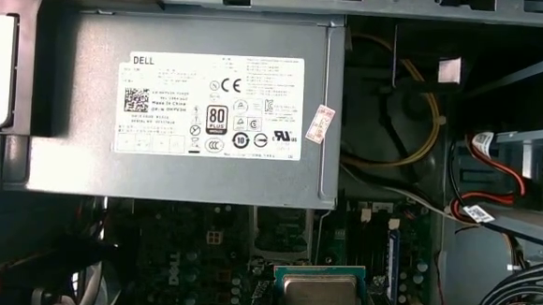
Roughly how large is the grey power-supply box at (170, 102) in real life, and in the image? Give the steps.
Real span: about 11.9 cm
Opposite edges: (55, 96), (339, 113)
Apparent span = sqrt((339 - 55)^2 + (113 - 96)^2) = 285 px
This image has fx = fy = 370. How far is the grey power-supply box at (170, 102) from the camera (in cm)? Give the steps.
Depth = focal length * real span / apparent span = 370 * 11.9 / 285 = 15.4 cm
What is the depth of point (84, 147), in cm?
15.3
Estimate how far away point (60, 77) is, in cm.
15.4
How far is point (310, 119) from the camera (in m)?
0.154
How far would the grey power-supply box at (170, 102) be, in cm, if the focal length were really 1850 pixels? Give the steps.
Depth = focal length * real span / apparent span = 1850 * 11.9 / 285 = 77.2 cm
